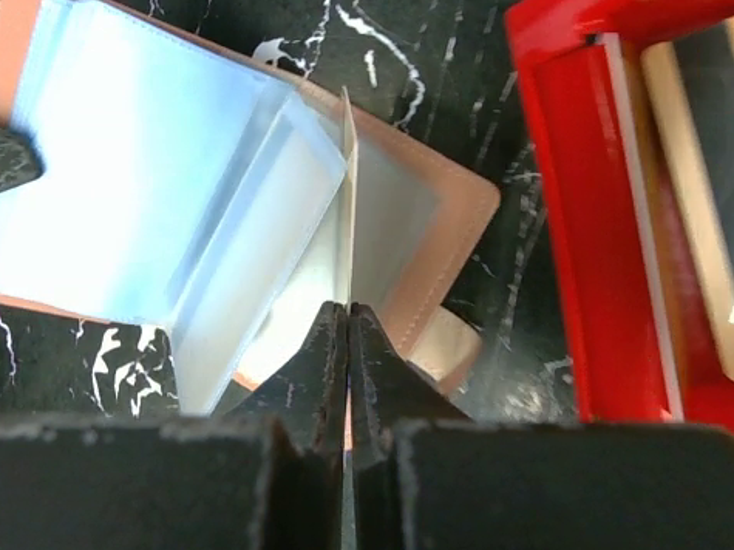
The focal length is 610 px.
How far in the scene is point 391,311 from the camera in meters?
0.182

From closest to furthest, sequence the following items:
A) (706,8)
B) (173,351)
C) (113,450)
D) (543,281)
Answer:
(113,450) < (706,8) < (543,281) < (173,351)

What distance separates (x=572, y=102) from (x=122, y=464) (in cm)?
12.5

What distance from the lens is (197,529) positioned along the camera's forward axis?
0.103ft

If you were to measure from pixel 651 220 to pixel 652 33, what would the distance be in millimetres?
49

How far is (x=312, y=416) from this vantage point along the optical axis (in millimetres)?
82

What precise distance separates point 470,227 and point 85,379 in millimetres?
167

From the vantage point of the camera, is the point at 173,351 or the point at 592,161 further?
the point at 173,351

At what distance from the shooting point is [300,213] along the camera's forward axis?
0.163 m

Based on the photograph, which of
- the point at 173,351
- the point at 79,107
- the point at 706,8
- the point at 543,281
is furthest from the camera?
the point at 173,351

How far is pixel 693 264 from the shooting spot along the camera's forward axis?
0.155 m

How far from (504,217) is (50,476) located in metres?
0.162

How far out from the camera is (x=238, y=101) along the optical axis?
0.577ft

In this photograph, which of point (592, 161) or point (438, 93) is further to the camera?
point (438, 93)

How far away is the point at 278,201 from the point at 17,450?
14.3cm

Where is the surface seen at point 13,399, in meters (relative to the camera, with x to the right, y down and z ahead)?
(-0.152, 0.053, 0.258)

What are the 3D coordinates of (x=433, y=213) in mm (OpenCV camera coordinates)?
(19, -18, 176)

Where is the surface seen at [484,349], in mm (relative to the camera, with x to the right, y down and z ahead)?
(37, 23, 192)

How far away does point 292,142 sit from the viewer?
17.0 centimetres

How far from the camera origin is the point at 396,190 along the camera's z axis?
0.562 ft

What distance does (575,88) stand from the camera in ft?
0.427

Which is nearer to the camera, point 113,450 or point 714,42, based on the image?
point 113,450

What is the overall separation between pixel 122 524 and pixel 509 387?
17.2 cm
